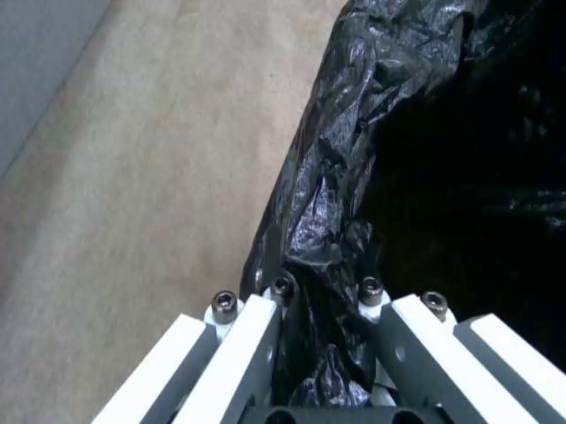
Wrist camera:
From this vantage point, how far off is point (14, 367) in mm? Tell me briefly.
Looks like 352 millimetres.
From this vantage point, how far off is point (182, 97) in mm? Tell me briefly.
Looks like 564 millimetres.
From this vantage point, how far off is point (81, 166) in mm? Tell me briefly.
Looks like 463 millimetres.
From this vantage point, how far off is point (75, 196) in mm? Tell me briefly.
Looks like 444 millimetres.
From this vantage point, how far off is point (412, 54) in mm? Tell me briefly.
Looks like 124 millimetres.
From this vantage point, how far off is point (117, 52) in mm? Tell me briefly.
Looks like 561 millimetres.
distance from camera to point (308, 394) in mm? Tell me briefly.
91 millimetres or so.
